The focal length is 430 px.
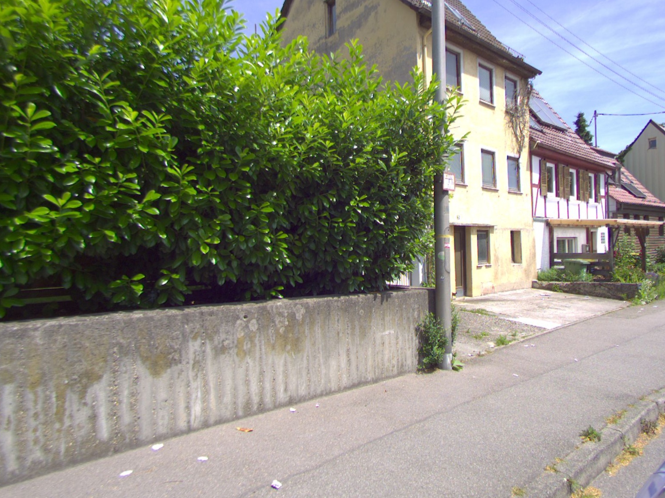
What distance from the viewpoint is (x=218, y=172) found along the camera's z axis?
10.3 feet

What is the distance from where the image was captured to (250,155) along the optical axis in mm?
3202

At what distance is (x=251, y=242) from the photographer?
132 inches

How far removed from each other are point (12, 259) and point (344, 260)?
2515 millimetres

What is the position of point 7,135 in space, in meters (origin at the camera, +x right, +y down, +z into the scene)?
(-1.70, -0.57, 2.25)

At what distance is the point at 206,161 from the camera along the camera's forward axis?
308 cm

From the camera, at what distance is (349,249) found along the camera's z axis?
4166mm

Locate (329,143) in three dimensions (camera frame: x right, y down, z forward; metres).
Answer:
(-0.02, -0.89, 3.70)

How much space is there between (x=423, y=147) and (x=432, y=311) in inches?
193

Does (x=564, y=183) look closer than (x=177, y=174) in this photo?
No

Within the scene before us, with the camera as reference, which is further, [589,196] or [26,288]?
[589,196]

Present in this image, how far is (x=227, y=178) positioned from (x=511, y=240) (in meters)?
11.7

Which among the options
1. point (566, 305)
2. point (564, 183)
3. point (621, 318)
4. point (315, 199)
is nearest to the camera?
point (315, 199)

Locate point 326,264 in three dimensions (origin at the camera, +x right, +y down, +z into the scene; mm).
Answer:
(-55, 145, 4123)

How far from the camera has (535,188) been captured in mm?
14514

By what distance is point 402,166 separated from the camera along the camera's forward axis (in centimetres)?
452

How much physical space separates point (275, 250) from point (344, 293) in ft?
2.82

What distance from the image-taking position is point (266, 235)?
343 cm

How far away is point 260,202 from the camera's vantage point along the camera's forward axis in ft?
11.2

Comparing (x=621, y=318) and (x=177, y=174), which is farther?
(x=621, y=318)

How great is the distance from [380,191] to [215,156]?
68.8 inches

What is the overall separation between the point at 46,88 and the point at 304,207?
77.5 inches

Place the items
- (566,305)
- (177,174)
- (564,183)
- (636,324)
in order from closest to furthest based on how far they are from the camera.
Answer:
(177,174), (636,324), (566,305), (564,183)
